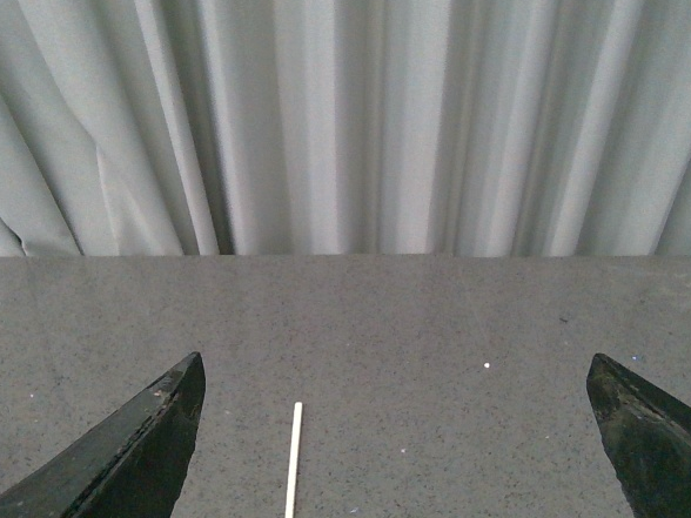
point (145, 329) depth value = 55.0 cm
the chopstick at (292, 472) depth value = 38.6 cm
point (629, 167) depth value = 67.0 cm
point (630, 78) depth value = 59.4 cm
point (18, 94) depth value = 58.3 cm
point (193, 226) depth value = 70.0 cm
